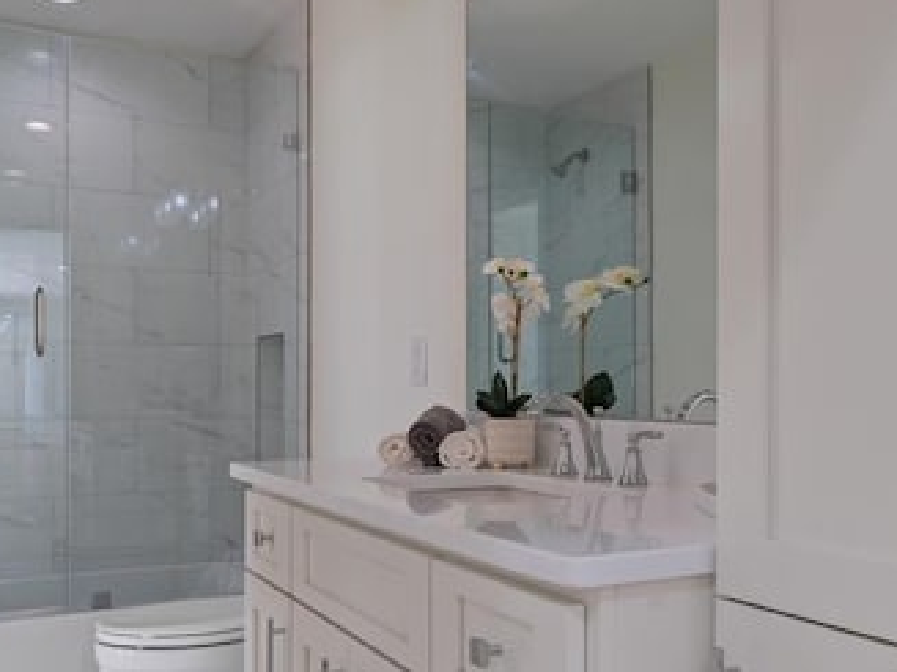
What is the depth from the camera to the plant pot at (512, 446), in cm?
202.0
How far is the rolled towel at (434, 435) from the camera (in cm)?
200.6
